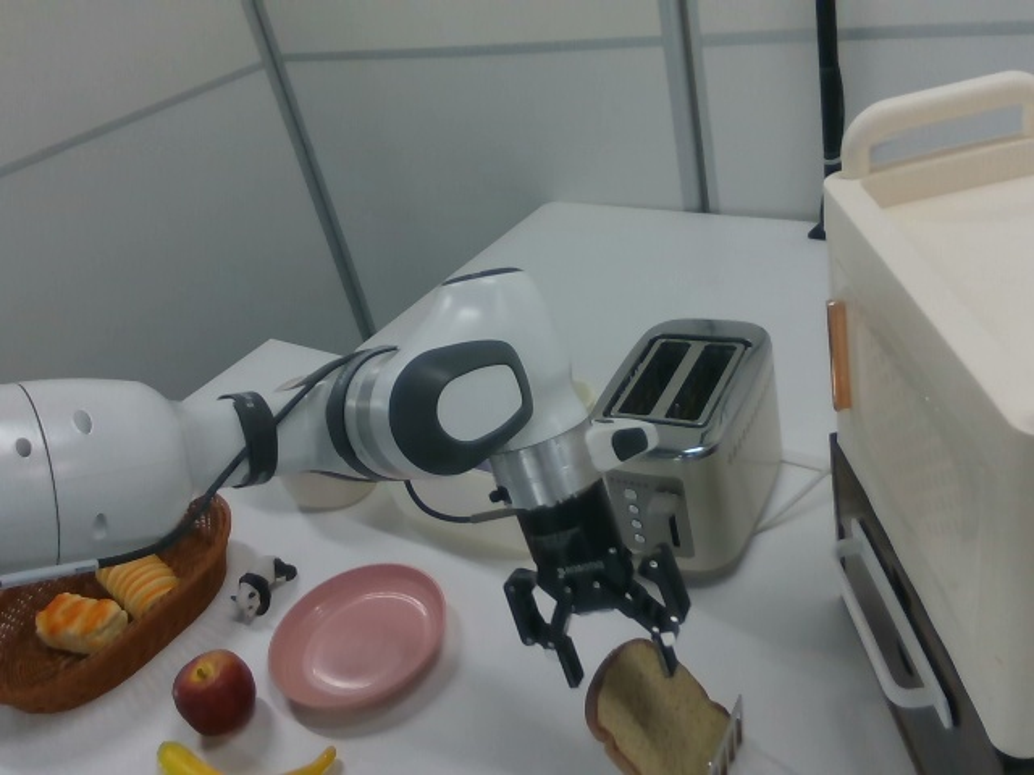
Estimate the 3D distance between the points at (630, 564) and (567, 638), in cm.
10.4
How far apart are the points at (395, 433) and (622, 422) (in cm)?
19.9
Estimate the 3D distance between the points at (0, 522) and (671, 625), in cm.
48.6
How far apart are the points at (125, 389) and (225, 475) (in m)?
0.142
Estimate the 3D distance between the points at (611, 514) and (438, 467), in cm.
16.7
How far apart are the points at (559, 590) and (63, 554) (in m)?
0.387
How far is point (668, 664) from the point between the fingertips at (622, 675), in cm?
4.8
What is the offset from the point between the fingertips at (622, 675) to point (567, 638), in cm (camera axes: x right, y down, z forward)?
-4.4, -2.6, 1.7
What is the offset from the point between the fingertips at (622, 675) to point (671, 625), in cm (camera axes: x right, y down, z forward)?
3.4, -5.0, -3.8
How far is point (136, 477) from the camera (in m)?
0.525
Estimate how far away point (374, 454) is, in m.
0.686
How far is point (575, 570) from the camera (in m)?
0.779
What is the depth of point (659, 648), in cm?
77.4
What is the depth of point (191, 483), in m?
0.570
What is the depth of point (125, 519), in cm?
52.5
